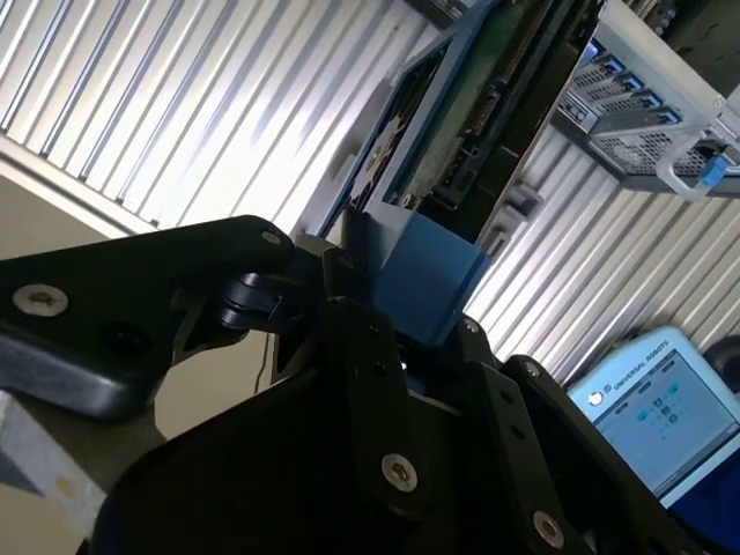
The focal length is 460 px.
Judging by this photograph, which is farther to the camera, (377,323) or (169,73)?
(169,73)

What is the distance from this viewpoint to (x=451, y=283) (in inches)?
4.99

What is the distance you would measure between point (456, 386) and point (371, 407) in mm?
38

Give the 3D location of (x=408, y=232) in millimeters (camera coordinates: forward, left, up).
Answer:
(124, -11, 11)

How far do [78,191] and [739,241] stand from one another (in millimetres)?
734

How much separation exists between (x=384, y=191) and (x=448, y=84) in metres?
0.043

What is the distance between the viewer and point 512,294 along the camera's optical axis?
1.715 ft

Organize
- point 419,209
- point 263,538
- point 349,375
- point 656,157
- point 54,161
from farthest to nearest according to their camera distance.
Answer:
point 54,161 → point 656,157 → point 419,209 → point 349,375 → point 263,538

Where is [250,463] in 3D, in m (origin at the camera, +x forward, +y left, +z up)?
(0.069, 0.018, -0.028)

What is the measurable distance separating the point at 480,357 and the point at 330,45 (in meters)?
0.407

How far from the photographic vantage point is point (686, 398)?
0.543 m

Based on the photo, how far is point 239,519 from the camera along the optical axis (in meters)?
0.061

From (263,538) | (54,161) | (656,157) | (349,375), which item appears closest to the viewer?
(263,538)

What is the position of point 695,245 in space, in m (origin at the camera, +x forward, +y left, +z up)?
(0.524, -0.379, 0.034)

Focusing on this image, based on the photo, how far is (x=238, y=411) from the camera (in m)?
0.076

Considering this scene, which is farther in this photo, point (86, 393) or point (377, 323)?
point (377, 323)

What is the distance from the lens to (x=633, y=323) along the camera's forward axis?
1.786 ft

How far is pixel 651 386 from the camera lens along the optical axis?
532mm

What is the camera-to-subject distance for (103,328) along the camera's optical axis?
0.071 m

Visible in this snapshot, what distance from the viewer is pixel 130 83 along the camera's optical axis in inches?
17.30

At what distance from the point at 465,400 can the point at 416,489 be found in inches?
1.49

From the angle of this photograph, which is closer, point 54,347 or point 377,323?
point 54,347

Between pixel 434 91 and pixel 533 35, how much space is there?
0.136 ft
